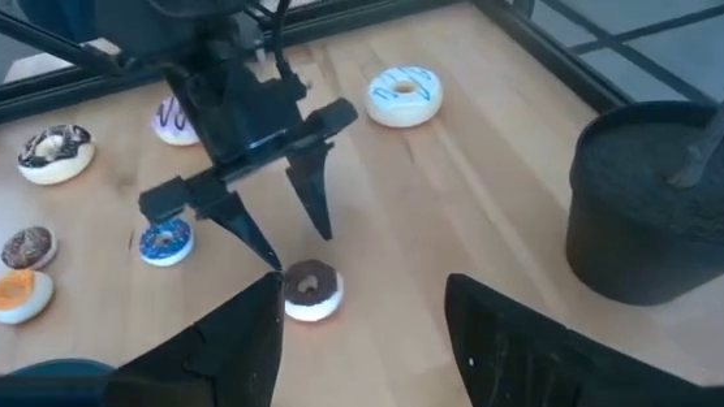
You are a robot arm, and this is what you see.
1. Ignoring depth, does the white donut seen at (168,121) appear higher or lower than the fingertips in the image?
Higher
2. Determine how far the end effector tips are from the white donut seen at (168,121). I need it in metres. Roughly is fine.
Approx. 0.45 metres
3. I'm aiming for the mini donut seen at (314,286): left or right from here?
Left
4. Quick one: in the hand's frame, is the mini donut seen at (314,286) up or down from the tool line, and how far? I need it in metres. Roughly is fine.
Down 0.09 metres
